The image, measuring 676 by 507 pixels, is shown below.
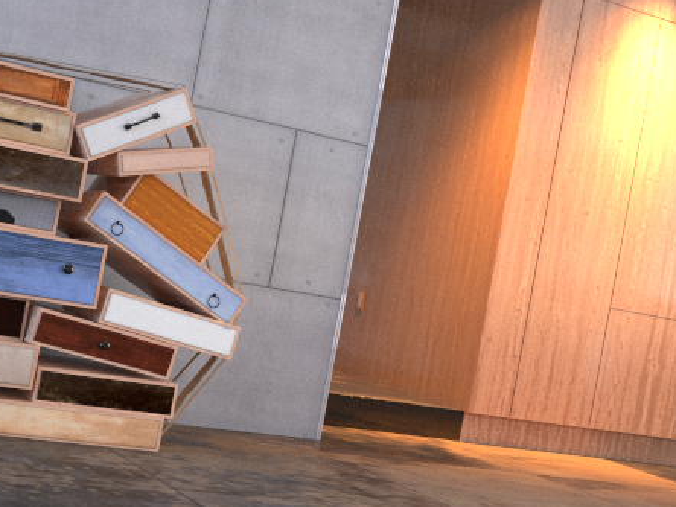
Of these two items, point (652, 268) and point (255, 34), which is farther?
point (652, 268)

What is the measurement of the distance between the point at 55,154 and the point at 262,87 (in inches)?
54.9

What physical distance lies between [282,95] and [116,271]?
1137 mm

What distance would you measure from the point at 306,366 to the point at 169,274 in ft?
4.18

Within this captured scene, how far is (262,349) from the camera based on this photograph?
19.2 ft

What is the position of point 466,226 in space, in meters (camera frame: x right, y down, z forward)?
(0.69, -0.15, 7.27)

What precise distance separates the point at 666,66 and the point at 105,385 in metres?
4.02

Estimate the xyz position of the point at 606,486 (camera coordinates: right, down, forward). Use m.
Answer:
(1.24, 1.07, 6.19)

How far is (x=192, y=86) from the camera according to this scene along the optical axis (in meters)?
5.63

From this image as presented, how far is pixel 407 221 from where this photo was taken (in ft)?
25.7

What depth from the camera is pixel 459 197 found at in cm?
738

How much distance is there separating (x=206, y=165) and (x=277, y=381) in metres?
1.39

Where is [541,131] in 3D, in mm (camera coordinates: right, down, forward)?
(1064, -637, 7056)

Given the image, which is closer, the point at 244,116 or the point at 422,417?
the point at 244,116

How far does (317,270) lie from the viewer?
19.5ft

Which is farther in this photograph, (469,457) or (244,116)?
(469,457)

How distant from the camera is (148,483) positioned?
13.7 feet

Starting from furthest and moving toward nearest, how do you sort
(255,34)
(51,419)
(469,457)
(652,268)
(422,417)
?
(652,268) > (422,417) > (469,457) > (255,34) > (51,419)

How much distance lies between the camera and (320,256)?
5960 millimetres

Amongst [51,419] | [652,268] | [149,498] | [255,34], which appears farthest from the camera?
[652,268]

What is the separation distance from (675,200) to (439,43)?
163 centimetres

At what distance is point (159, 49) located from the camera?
5553 mm

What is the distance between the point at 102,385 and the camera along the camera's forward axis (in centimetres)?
476
